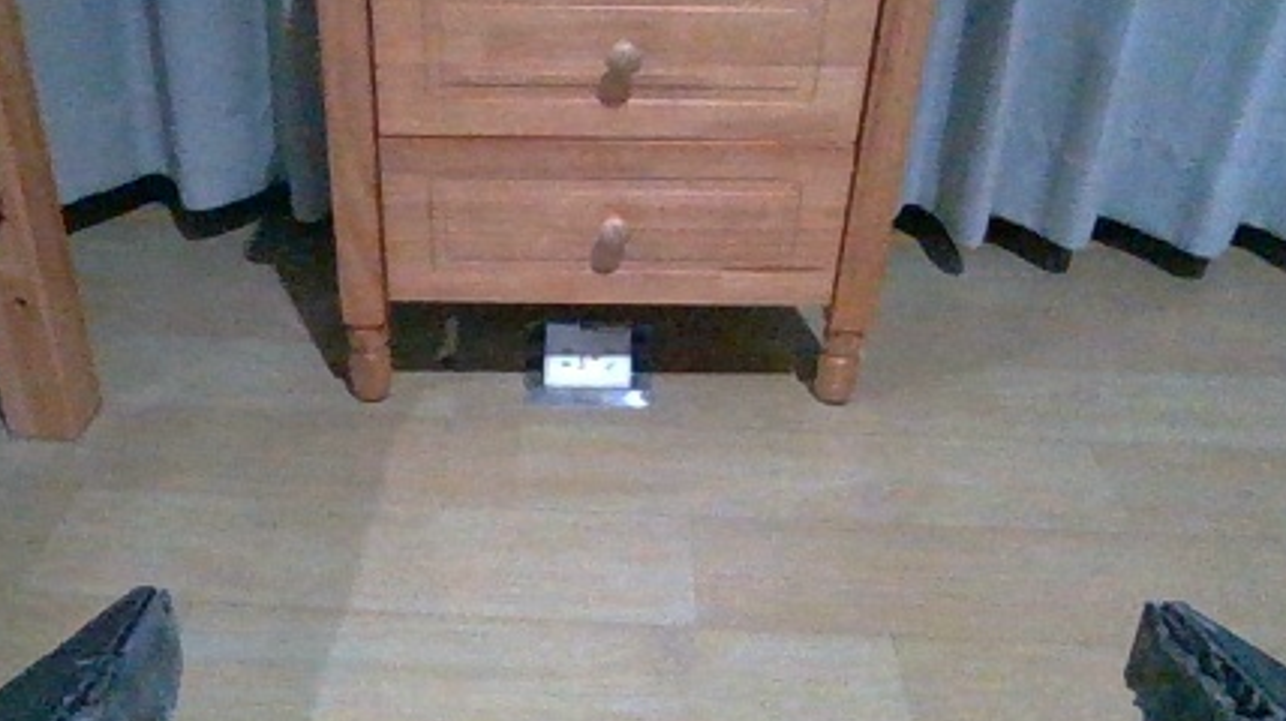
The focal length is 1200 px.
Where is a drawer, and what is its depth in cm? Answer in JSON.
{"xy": [506, 40], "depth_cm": 86.4}
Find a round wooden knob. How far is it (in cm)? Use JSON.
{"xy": [608, 253], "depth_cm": 94.3}
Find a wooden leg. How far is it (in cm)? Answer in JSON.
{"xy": [368, 340], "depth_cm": 100.6}
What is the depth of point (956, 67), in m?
1.169
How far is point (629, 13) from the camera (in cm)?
85.6
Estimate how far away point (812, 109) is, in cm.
88.7
